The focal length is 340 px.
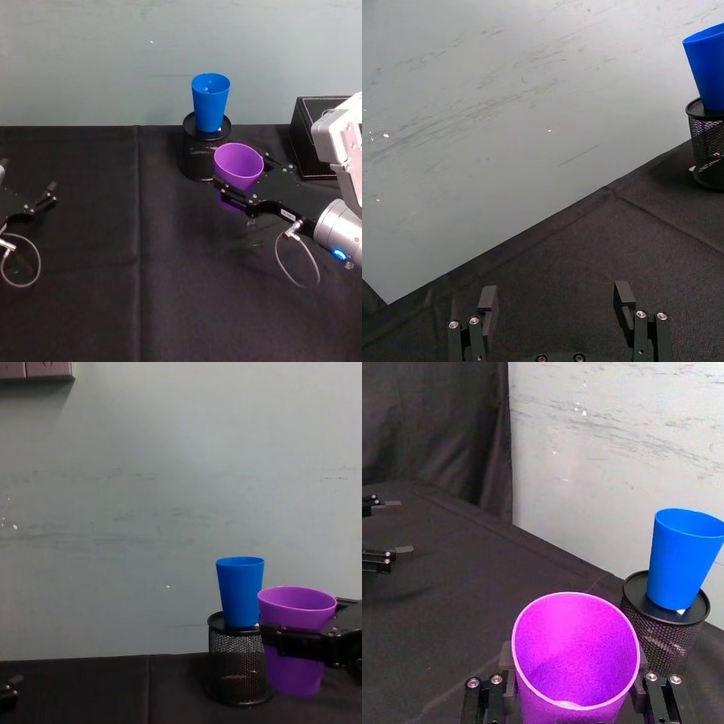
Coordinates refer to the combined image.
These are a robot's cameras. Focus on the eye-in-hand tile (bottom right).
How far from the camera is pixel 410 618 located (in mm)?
416

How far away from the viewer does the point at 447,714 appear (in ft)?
1.012

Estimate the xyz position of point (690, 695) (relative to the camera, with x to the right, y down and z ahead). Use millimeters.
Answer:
(153, 157, 342)

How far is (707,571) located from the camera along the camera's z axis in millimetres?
293

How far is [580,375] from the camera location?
0.774 metres

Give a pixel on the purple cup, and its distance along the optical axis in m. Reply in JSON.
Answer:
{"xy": [573, 660], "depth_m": 0.176}

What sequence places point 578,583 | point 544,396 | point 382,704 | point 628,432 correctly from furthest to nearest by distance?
1. point 544,396
2. point 628,432
3. point 578,583
4. point 382,704

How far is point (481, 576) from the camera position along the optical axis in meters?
0.506

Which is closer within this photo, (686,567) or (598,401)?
(686,567)

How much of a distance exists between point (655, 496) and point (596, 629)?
625 millimetres

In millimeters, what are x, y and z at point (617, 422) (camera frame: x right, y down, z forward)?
(165, -267, 743)

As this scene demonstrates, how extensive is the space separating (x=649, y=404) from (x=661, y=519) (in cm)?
45.9

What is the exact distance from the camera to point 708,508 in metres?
0.659

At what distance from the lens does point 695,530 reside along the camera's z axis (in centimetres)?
32.4

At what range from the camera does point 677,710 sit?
126 mm

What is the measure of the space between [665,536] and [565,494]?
0.650 meters

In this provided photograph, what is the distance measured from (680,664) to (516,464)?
807 mm

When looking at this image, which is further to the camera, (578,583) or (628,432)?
(628,432)
